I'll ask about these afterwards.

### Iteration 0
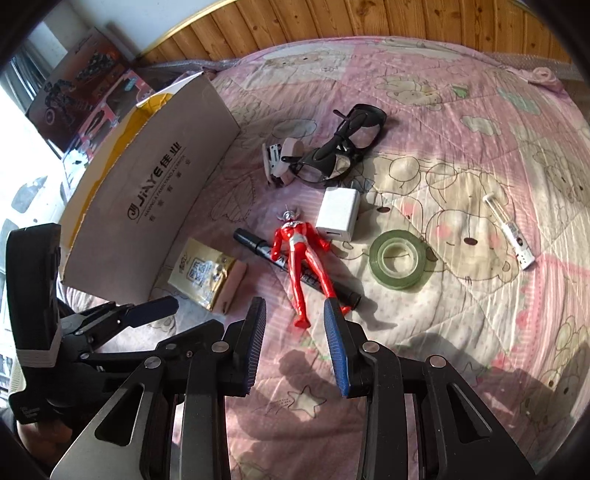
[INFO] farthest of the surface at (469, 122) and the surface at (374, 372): the surface at (469, 122)

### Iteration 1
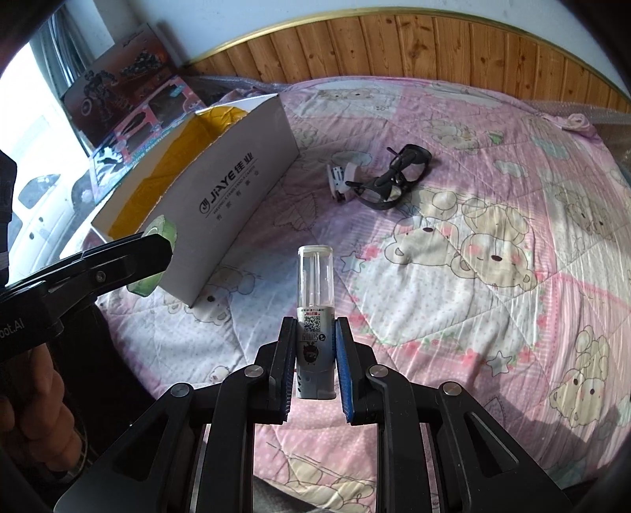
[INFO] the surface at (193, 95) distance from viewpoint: 59.0 cm
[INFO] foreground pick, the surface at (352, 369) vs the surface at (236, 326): the surface at (352, 369)
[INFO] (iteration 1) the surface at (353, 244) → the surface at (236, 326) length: 15.8 cm
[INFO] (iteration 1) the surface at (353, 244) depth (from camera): 26.9 cm
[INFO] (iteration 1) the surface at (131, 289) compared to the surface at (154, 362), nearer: the surface at (131, 289)
